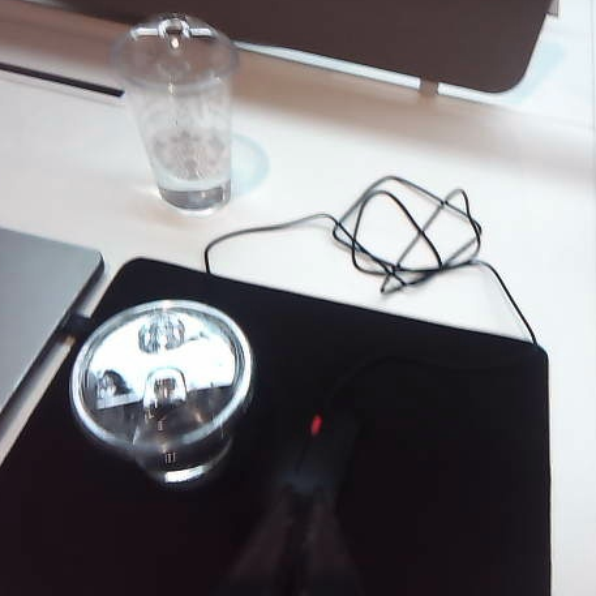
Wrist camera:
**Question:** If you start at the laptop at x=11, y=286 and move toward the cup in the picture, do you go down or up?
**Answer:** Up

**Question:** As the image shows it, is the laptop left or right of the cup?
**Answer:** Left

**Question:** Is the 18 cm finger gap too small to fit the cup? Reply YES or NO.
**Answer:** NO

